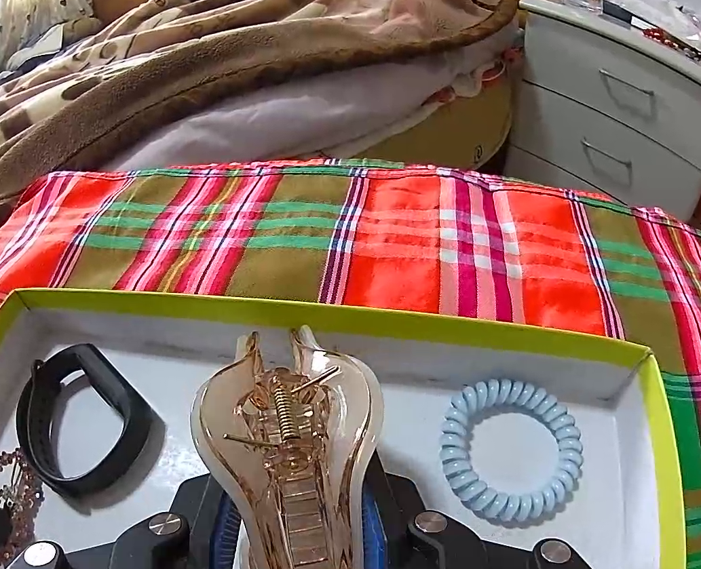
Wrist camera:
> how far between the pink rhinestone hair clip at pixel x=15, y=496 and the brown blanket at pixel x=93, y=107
approx 40.4 cm
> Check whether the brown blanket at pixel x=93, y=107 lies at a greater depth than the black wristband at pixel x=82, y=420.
yes
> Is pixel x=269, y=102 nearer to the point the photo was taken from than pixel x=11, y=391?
no
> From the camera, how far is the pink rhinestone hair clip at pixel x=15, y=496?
About 10.8 cm from the camera.
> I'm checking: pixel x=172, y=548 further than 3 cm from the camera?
yes
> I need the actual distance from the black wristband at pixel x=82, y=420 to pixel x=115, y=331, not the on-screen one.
The distance is about 4.1 cm.
